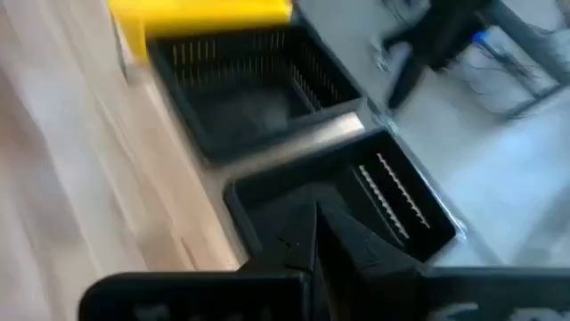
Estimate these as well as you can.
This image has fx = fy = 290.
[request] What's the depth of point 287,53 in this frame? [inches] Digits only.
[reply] 11.8
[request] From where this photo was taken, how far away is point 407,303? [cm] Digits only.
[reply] 4.0
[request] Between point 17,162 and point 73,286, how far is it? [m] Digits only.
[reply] 0.153
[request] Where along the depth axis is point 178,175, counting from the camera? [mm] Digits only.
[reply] 379
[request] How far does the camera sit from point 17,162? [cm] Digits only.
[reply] 31.6
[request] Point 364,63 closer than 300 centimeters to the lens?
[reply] Yes
